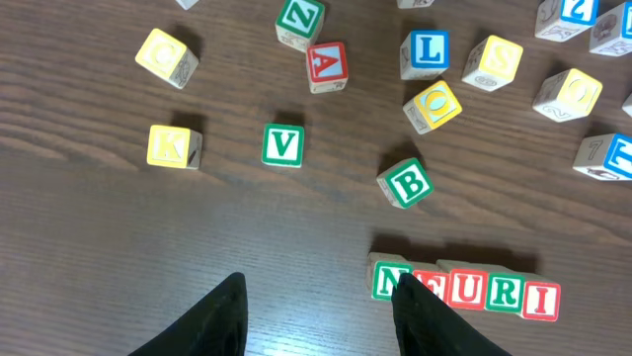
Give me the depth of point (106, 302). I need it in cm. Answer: It's roughly 27 cm from the lens.
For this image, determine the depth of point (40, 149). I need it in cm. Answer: About 27 cm from the camera.
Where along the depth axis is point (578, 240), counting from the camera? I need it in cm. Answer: Roughly 28 cm.
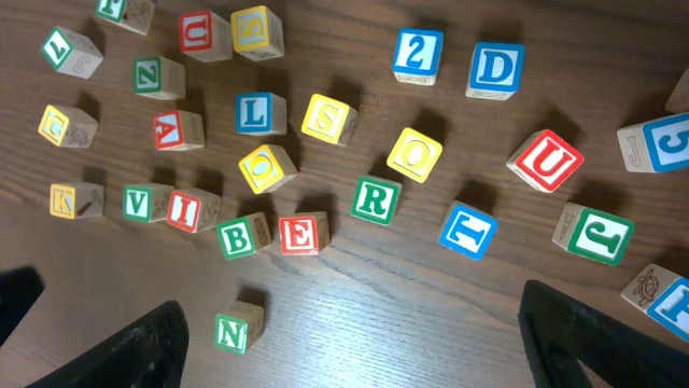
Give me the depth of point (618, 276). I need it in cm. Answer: It's roughly 24 cm from the lens.
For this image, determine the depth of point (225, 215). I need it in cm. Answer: About 32 cm from the camera.
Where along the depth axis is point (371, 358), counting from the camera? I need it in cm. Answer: Roughly 29 cm.
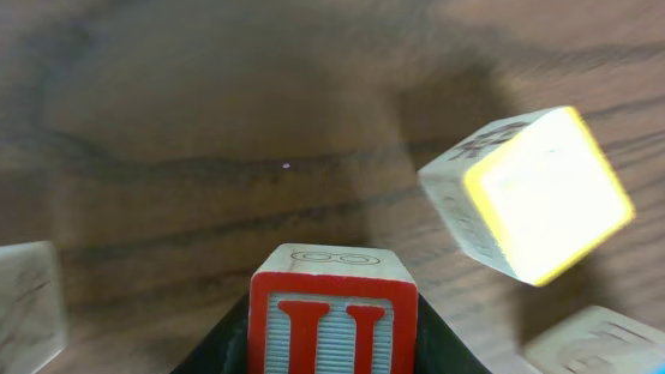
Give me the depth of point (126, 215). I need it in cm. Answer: It's roughly 11 cm from the lens.
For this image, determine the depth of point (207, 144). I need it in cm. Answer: About 11 cm from the camera.
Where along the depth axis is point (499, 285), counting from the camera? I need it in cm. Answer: Roughly 12 cm.
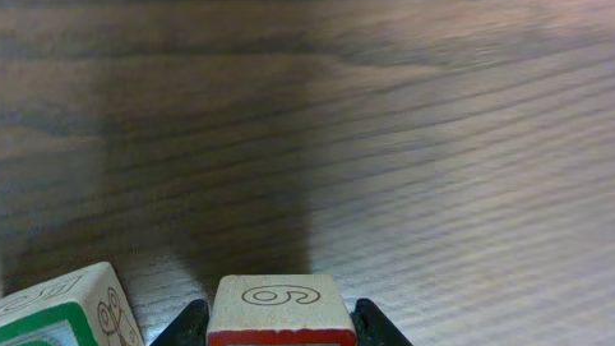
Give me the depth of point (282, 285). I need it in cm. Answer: It's roughly 10 cm from the lens.
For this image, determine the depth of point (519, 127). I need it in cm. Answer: About 14 cm from the camera.
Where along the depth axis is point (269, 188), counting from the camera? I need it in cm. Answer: Roughly 12 cm.
